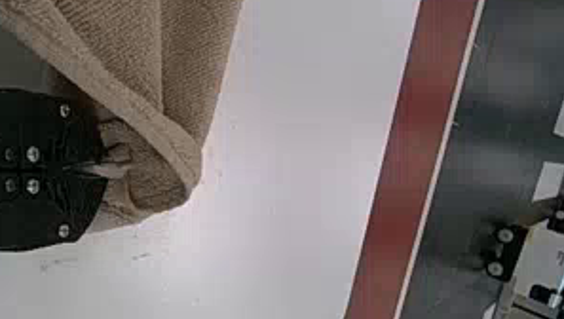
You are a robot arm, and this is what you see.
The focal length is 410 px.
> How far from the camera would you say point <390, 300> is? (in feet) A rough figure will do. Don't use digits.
Nine feet
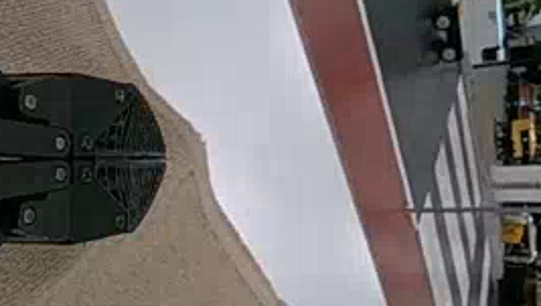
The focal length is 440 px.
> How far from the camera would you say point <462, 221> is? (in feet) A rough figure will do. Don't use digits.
Eighteen feet
